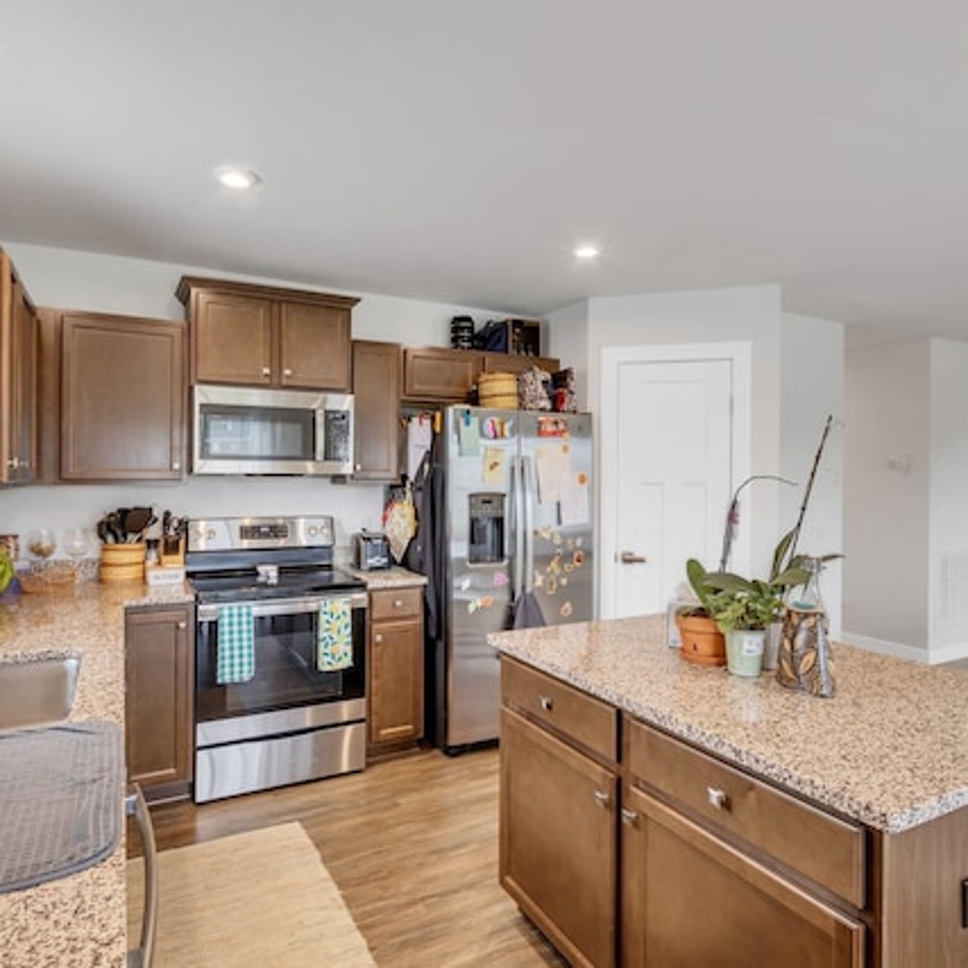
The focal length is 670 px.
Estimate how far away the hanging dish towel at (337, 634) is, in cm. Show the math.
Edge pixels: (333, 598), (335, 672)
Physical size ≈ 34.4 cm
Size in the image = √((335 − 333)² + (672 − 598)²) = 74 px
Depth = focal length × physical size ÷ size in the image = 670 × 34.4 ÷ 74 = 311.5 cm
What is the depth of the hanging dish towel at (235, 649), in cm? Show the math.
Edge pixels: (236, 604), (235, 684)
Physical size ≈ 34.8 cm
Size in the image = √((236 − 235)² + (684 − 604)²) = 80 px
Depth = focal length × physical size ÷ size in the image = 670 × 34.8 ÷ 80 = 291.4 cm
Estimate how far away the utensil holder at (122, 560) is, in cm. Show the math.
Edge pixels: (99, 563), (146, 563)
Physical size ≈ 22.3 cm
Size in the image = 146 − 99 = 47 px
Depth = focal length × physical size ÷ size in the image = 670 × 22.3 ÷ 47 = 317.9 cm
